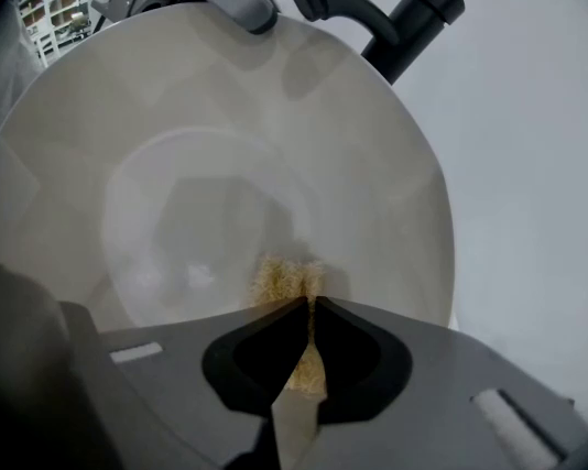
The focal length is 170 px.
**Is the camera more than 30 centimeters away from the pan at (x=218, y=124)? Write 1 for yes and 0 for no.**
0

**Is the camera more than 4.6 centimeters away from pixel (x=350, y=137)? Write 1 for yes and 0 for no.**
1

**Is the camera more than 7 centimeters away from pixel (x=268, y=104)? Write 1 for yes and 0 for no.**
1

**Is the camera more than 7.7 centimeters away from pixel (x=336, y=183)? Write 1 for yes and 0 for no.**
1

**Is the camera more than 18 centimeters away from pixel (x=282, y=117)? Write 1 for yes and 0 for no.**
0

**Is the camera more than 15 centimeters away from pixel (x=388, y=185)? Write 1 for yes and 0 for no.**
0

